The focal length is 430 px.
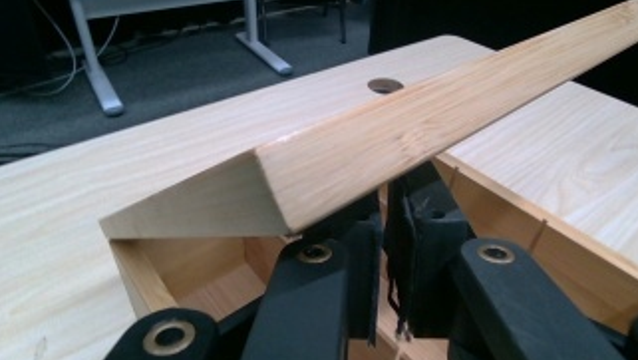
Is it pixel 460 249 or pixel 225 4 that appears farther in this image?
pixel 225 4

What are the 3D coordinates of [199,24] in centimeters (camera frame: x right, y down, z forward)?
(-68.2, -89.1, 247.9)

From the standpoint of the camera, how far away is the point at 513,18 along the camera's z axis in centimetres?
118.8

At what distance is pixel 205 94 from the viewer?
6.074 feet

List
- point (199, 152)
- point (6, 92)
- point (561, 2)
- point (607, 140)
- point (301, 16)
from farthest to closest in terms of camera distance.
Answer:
1. point (301, 16)
2. point (6, 92)
3. point (561, 2)
4. point (607, 140)
5. point (199, 152)

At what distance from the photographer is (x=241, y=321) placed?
0.225 feet

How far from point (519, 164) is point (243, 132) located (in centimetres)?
30.0

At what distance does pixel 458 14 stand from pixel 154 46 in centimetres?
156.7

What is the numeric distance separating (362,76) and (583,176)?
0.306 m

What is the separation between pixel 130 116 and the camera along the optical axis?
169.4 centimetres

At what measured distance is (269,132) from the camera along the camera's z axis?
48.1cm

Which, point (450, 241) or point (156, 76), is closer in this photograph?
point (450, 241)

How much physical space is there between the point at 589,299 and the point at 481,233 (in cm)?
7.8

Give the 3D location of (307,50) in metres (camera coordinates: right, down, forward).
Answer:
(-0.062, -0.688, 2.280)

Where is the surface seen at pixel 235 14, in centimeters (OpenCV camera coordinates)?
(-49.9, -99.2, 258.4)

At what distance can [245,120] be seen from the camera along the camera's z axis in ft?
1.637

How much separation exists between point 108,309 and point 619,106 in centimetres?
64.3

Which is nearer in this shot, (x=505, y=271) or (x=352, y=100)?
(x=505, y=271)

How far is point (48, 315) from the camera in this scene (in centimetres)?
29.7

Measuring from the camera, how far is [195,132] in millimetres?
475

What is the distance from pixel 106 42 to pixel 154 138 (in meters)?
1.895

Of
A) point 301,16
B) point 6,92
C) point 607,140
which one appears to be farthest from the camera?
point 301,16

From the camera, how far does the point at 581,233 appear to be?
0.866 feet
